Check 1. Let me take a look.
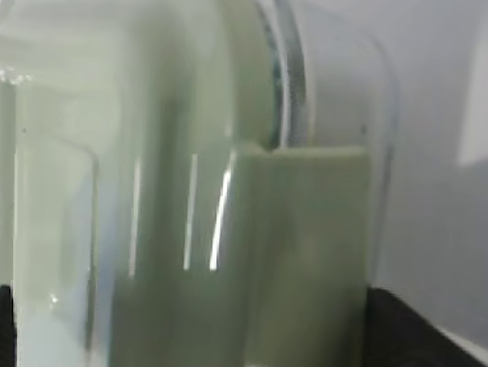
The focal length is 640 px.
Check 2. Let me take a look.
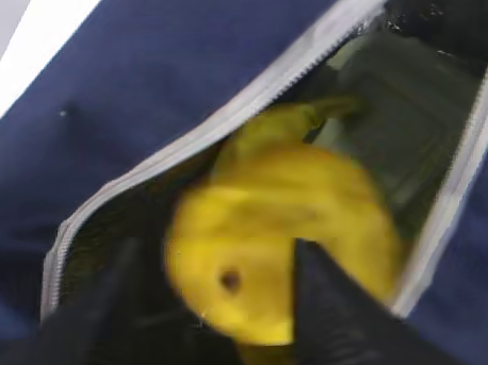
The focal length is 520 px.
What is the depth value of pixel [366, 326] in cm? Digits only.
8.4
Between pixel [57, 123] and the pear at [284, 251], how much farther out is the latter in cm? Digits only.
3.7
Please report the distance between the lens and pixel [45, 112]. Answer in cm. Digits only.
14.3
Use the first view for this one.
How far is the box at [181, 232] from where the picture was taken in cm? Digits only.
9.9
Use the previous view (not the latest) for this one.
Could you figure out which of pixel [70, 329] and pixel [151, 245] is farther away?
pixel [70, 329]
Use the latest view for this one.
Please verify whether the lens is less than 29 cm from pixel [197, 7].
yes
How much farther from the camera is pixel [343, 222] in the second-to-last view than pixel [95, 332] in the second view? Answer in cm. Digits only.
2.1
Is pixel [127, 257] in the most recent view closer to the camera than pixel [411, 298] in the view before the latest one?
yes
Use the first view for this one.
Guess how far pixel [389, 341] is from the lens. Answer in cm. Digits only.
10.1
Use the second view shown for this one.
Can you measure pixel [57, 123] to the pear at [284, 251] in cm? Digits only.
8.5
